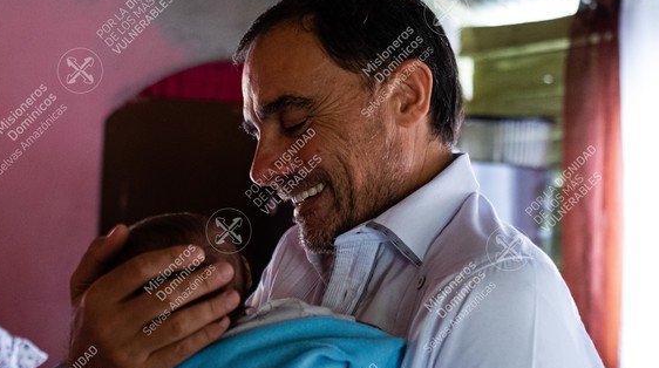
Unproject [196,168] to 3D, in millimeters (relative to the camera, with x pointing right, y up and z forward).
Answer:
(-654, 78, 3871)

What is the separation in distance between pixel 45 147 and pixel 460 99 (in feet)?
9.11

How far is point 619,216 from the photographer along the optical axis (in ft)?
12.1

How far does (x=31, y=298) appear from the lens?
358cm

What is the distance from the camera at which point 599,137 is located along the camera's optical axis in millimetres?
3787

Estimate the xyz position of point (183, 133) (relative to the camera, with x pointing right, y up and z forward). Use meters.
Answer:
(-0.72, 0.25, 3.87)

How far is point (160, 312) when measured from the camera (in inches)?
38.8

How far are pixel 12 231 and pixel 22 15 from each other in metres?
0.97

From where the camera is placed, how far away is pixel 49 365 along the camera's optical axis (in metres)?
3.67

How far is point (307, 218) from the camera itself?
1.18m

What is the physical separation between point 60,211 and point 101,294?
2.83 m

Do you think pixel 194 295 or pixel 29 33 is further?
pixel 29 33

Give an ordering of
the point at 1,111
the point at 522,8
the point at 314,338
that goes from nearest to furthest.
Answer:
1. the point at 314,338
2. the point at 1,111
3. the point at 522,8

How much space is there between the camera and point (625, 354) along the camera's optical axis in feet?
12.1

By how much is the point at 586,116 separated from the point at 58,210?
2.54 metres

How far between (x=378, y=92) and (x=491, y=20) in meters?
3.58

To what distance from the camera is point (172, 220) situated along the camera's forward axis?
118 centimetres

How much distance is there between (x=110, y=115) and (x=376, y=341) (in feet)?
9.97

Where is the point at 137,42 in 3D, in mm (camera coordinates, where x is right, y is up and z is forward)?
(-934, 688, 3829)

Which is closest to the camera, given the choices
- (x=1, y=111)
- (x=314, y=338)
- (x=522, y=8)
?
(x=314, y=338)

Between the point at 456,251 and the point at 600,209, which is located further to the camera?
the point at 600,209

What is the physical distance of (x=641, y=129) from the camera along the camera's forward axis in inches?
143

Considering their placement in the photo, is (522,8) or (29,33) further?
(522,8)
